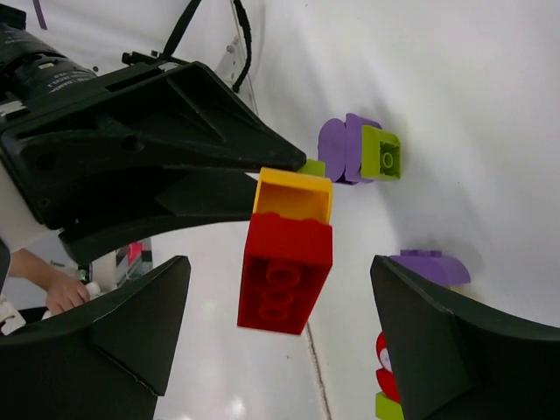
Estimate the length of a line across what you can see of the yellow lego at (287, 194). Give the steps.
Real span ~ 3.1 cm
Edge pixels: (257, 189), (330, 201)
Apparent span = sqrt((330 - 257)**2 + (201 - 189)**2) = 74 px
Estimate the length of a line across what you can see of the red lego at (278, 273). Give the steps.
Real span ~ 3.1 cm
Edge pixels: (244, 268), (325, 280)
Apparent span = sqrt((325 - 244)**2 + (280 - 268)**2) = 82 px
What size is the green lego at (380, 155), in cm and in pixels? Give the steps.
Real span ~ 4.3 cm
Edge pixels: (380, 129), (380, 179)
Apparent span = 179 - 129 = 50 px
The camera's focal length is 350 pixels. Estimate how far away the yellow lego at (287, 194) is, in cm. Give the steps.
Distance = focal length * real span / apparent span = 350 * 3.1 / 74 = 14.7 cm
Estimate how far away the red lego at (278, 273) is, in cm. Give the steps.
Distance = focal length * real span / apparent span = 350 * 3.1 / 82 = 13.2 cm
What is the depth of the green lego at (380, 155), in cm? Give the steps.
Distance = focal length * real span / apparent span = 350 * 4.3 / 50 = 30.1 cm
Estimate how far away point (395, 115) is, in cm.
31.5
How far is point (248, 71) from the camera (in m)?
0.51
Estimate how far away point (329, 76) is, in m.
0.39
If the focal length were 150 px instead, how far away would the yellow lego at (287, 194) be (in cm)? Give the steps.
Distance = focal length * real span / apparent span = 150 * 3.1 / 74 = 6.3 cm
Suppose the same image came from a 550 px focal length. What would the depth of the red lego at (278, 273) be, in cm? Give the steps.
Distance = focal length * real span / apparent span = 550 * 3.1 / 82 = 20.8 cm
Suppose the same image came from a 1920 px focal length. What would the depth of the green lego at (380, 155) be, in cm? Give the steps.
Distance = focal length * real span / apparent span = 1920 * 4.3 / 50 = 165.1 cm
